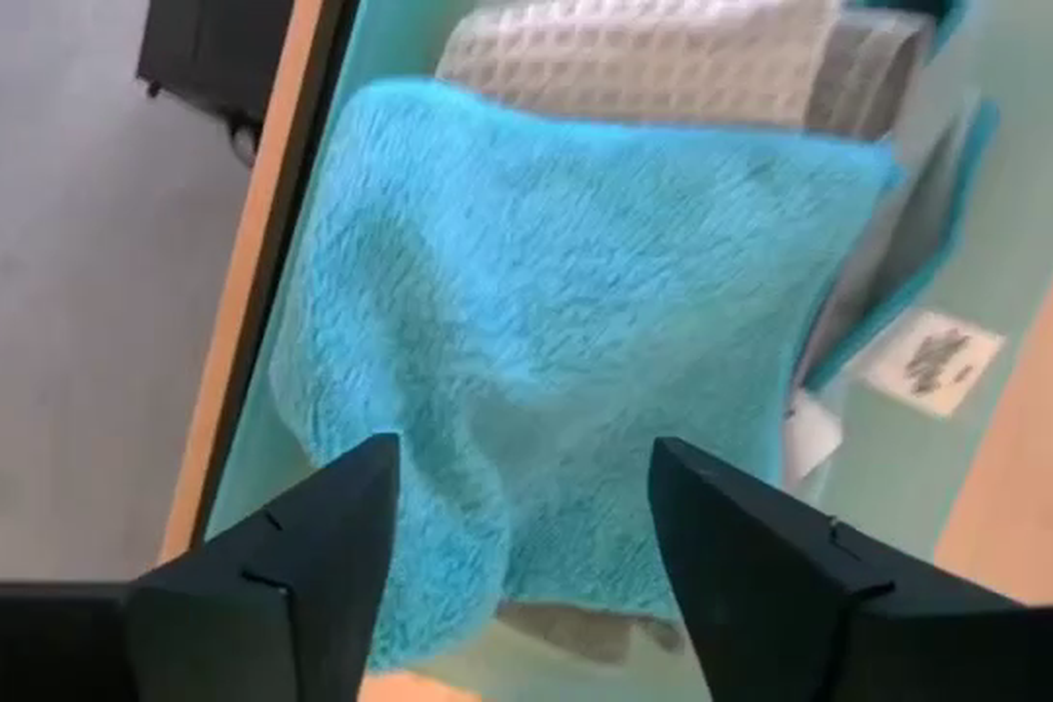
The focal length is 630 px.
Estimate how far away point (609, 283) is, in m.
0.16
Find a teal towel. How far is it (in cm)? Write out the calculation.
Pixel: (564, 273)
Edges: (534, 602), (603, 125)
Apparent size = sqrt((603 - 534)**2 + (602 - 125)**2) = 482 px
True size ~ 12.8 cm
Distance = focal length * true size / apparent size = 630 * 12.8 / 482 = 16.7 cm
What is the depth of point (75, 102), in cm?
101.5
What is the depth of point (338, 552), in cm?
6.9
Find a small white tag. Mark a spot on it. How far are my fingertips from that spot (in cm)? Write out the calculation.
Where the fingertips would meet: at (530, 467), depth ~ 11.0 cm
Small white tag: at (927, 369), depth ~ 22.1 cm
Forward = object depth - fingertip depth = 22.1 - 11.0 = 11.1 cm
Right of the fingertips ~ 15.0 cm
Down from the fingertips ~ -1.5 cm
Distance = sqrt(forward**2 + right**2 + down**2) = sqrt(11.1**2 + 15.0**2 + (-1.5)**2) = 18.7 cm
